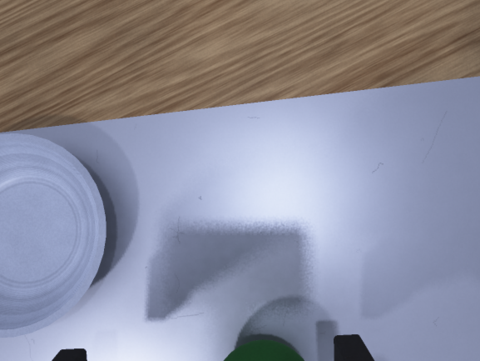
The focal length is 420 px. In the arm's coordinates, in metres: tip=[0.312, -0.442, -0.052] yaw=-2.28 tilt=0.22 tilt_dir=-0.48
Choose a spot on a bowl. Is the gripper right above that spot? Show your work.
Bowl: pixel (37, 233)
Where the gripper would land: (224, 340)
Gap right in the picture ~ -0.080 m
Gap up in the picture ~ 0.049 m
Picture right, in the arm's axes = (cos(yaw), sin(yaw)) = (cos(-2.28), sin(-2.28)) = (-0.651, -0.759)
Picture up, in the arm's axes = (-sin(yaw), cos(yaw)) = (0.759, -0.651)
Move = gap right * picture right + gap up * picture up = -0.080 * (-0.651, -0.759) + 0.049 * (0.759, -0.651) = (0.089, 0.029) m
Goal = tip + move = (0.312, -0.442) + (0.089, 0.029) = (0.401, -0.413) m
Length of the move = sqrt(0.089**2 + 0.029**2) = 0.094 m
Lined up (within 0.02 m)? 0.094 >= 0.02, so no
